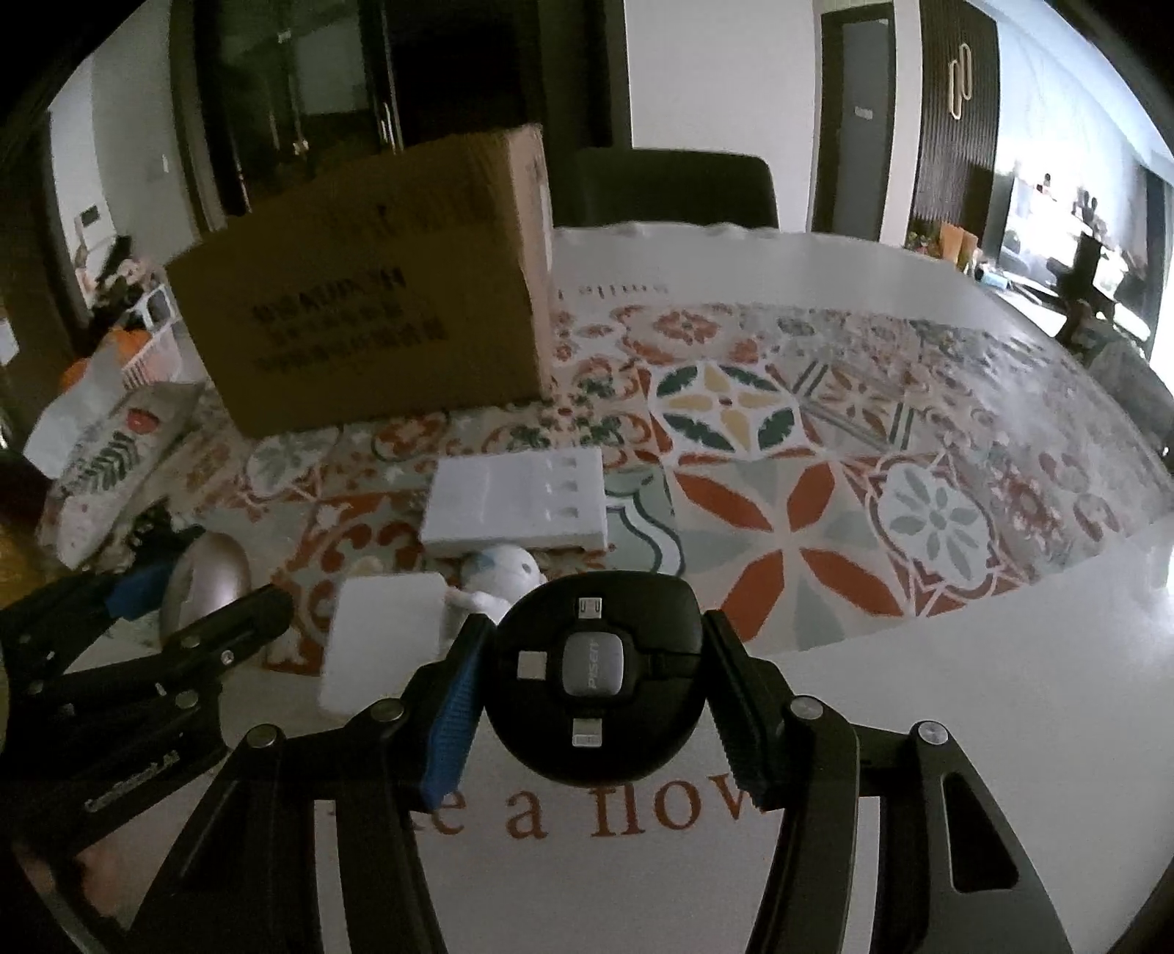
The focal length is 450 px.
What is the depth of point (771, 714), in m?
0.072
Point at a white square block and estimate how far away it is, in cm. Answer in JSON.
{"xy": [532, 498], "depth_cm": 18.0}
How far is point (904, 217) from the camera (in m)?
1.740
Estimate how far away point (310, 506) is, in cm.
21.0
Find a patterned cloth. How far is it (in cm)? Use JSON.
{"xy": [837, 475], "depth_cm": 20.2}
